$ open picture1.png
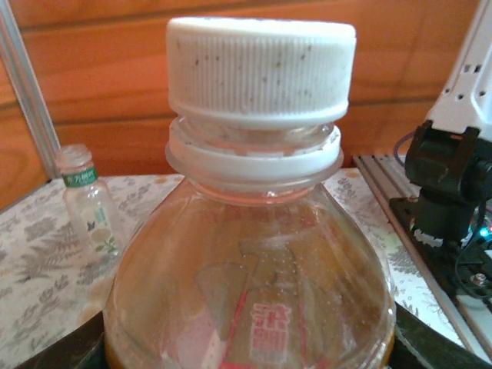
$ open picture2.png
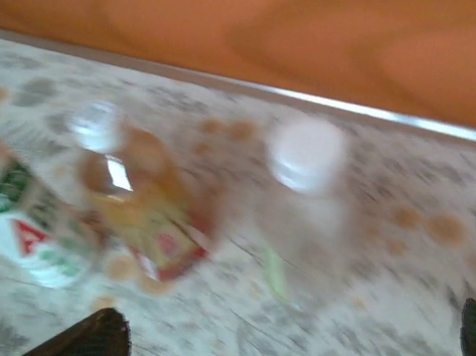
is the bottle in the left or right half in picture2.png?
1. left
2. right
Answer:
1.
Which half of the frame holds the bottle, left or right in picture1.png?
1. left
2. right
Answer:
1.
